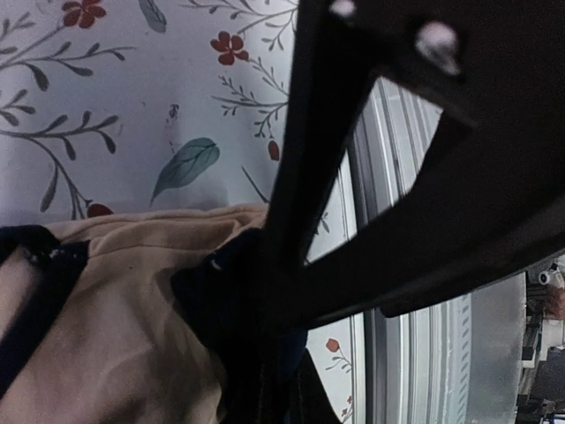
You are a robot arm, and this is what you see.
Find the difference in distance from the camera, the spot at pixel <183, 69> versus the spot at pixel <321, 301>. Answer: About 2.0 inches.
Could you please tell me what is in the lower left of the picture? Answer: It is a piece of beige fabric with dark navy trim or straps.
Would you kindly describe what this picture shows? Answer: A close-up view shows a black gripper over beige and dark fabric on a white surface printed with flowers and leaves, with grey metal rails to the right.
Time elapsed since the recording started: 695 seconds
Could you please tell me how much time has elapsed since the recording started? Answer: 695 seconds
